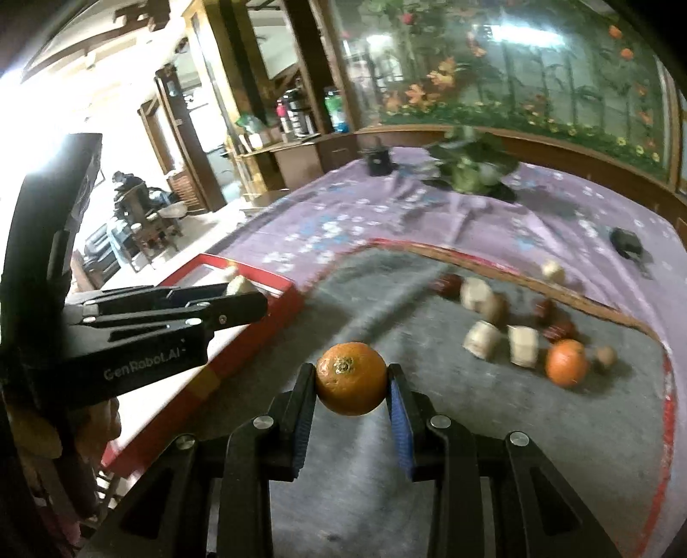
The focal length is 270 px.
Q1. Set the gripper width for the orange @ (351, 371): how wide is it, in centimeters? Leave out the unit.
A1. 3.0

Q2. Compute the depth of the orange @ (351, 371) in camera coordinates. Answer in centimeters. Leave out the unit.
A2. 10.5

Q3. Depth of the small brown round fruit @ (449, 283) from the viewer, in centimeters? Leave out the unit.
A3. 22.7

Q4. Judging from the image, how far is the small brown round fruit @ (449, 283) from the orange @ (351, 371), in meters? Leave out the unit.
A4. 0.159

